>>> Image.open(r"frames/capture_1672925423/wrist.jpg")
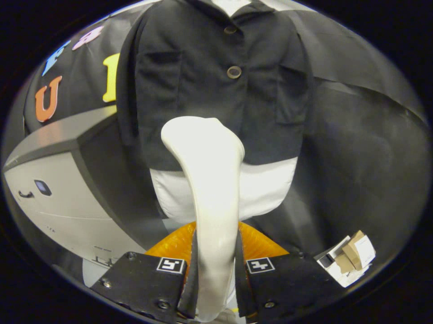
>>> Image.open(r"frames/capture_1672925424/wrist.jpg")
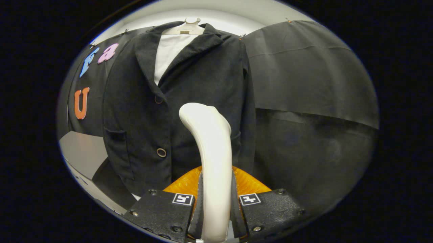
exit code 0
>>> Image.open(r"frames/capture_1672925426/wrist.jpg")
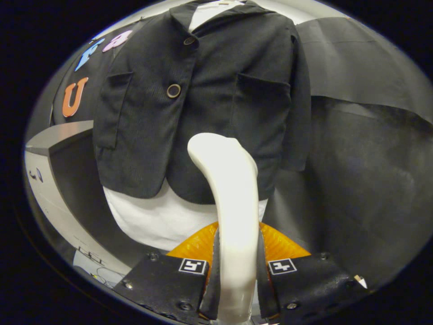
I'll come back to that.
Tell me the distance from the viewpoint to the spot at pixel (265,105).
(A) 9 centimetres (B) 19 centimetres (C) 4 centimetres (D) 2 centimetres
B
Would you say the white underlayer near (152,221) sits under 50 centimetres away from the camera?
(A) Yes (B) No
A
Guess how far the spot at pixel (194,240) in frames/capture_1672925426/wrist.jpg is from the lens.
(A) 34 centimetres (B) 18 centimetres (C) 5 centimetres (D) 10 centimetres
D
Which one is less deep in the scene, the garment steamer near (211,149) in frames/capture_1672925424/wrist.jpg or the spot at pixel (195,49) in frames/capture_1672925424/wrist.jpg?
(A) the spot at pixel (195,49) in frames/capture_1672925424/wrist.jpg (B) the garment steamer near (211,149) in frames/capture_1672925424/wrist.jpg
B
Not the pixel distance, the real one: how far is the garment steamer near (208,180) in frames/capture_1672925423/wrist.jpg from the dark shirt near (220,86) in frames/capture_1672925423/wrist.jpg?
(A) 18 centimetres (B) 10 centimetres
A
